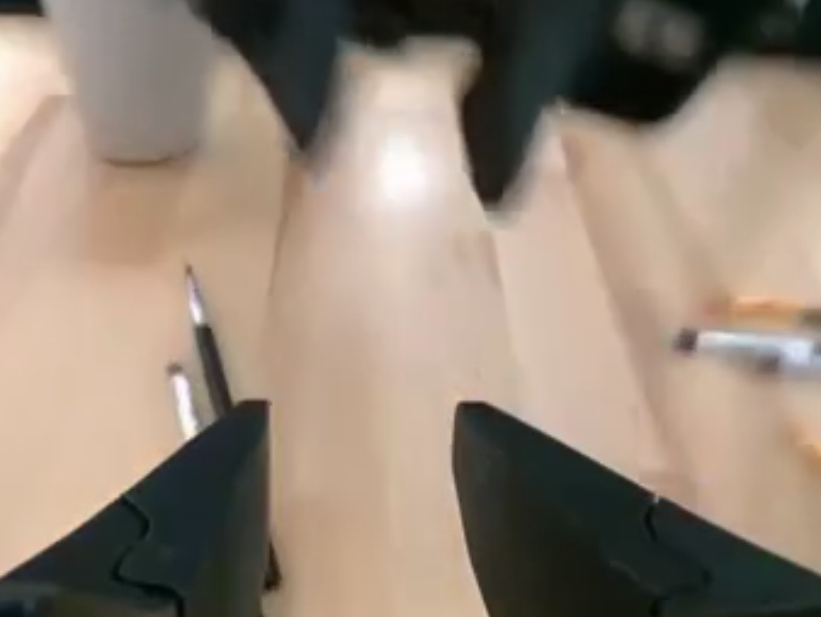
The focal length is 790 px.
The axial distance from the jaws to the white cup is 0.251 m.
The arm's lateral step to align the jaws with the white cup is 0.079 m left.
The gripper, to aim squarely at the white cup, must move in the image up.
